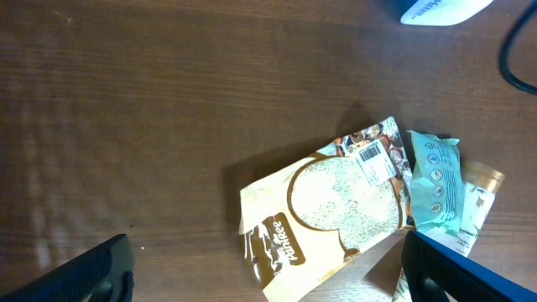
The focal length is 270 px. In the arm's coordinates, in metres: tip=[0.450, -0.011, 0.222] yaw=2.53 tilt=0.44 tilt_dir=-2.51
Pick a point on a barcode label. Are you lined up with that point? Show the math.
Barcode label: pixel (367, 153)
Going straight down, the gripper lands at: (238, 172)
Gap right in the image ≈ 0.156 m
Gap up in the image ≈ 0.024 m
Image right, in the arm's axes = (cos(yaw), sin(yaw)) = (cos(2.53), sin(2.53)) = (-0.819, 0.574)
Image up, in the arm's axes = (-sin(yaw), cos(yaw)) = (-0.574, -0.819)
Move = gap right × image right + gap up × image up = 0.156 × (-0.819, 0.574) + 0.024 × (-0.574, -0.819) = (-0.142, 0.070) m
Goal = tip + move = (0.450, -0.011) + (-0.142, 0.070) = (0.308, 0.059) m
Length of the move = √((-0.142)² + 0.070²) = 0.158 m
Lined up (within 0.02 m)? 0.158 ≥ 0.02, so no
